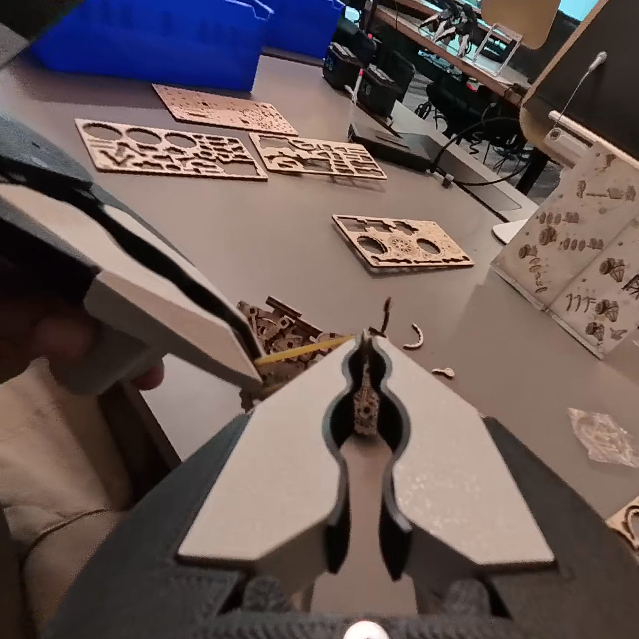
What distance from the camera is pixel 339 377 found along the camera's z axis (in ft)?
0.352

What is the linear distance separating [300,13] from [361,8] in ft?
5.776

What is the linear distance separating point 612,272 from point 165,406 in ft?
1.532

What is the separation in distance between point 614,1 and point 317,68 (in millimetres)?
583

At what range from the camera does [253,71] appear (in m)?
0.659

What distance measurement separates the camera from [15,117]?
1.418 ft

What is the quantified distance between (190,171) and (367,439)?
335 mm

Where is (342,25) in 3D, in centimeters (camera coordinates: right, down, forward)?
(8.6, -87.1, 135.2)

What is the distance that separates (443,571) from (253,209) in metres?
0.412

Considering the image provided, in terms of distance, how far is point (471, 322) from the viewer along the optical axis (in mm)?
397

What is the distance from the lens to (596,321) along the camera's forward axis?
42.1cm

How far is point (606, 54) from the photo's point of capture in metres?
0.461

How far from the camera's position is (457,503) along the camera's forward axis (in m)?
0.066

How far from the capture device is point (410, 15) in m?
2.446

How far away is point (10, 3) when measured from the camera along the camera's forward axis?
16.8cm

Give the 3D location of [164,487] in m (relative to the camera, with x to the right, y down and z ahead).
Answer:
(-0.029, 0.033, 0.076)

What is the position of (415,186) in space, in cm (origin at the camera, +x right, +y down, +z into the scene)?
(14.9, -19.3, 62.1)
